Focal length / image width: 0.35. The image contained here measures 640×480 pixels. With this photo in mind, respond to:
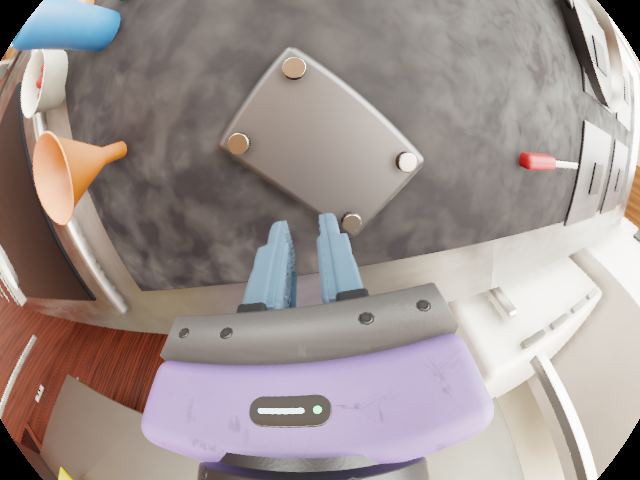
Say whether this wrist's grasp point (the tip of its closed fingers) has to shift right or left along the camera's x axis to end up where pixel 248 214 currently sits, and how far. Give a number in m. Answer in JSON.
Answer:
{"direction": "left", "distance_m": 0.062}

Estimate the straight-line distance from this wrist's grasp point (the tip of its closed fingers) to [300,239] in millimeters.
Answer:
77

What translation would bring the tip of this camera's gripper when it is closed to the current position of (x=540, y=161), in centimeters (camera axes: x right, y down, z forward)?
(28.7, -9.5, 1.2)

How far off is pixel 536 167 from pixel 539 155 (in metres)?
0.02

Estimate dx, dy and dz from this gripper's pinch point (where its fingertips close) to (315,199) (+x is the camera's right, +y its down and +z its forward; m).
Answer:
(0.006, -0.032, 0.039)

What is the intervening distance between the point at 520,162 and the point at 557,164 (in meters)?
0.09

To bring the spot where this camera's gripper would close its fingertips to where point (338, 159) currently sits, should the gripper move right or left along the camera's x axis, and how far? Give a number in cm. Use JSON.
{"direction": "right", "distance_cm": 2.5}

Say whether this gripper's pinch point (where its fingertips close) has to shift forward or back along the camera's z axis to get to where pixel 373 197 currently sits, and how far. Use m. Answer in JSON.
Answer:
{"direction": "forward", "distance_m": 0.041}

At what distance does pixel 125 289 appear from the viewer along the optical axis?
0.895ft

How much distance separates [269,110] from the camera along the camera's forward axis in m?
0.15

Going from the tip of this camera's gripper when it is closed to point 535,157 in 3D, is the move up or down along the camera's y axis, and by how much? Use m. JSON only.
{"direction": "up", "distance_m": 0.098}

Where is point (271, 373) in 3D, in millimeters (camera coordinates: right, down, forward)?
(-12, 34, 48)

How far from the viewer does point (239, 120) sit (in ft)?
0.50

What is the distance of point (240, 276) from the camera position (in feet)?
0.83

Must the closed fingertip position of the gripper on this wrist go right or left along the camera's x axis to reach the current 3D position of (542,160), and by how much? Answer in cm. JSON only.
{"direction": "right", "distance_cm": 29.2}

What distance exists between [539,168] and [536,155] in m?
0.02

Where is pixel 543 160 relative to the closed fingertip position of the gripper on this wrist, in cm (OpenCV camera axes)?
(29.5, -9.8, 1.1)

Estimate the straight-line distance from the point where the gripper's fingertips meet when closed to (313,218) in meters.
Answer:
0.07

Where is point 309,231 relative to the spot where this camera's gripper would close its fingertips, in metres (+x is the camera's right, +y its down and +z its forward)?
(-0.001, -0.005, 0.072)

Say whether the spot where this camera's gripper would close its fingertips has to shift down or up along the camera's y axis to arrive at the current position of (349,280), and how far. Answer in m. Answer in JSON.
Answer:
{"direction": "down", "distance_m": 0.020}
